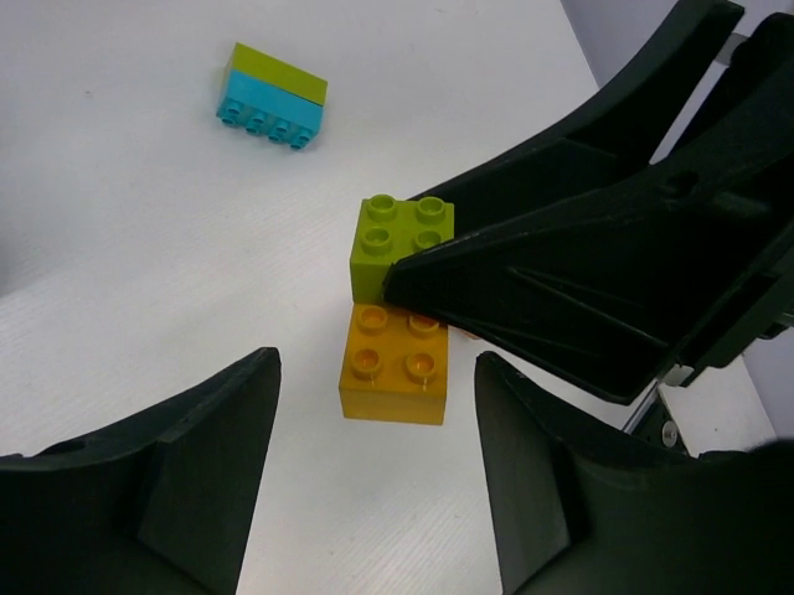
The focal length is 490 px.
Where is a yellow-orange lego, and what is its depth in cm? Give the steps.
Location: (392, 381)
Edges: (390, 421), (399, 310)
Span in pixels = sqrt((399 - 390)^2 + (421 - 310)^2) = 111 px
Physical span: about 3.4 cm
Depth = focal length * physical span / span in pixels = 490 * 3.4 / 111 = 15.0 cm
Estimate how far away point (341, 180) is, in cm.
36.6
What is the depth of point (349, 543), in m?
0.344
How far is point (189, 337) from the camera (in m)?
0.301
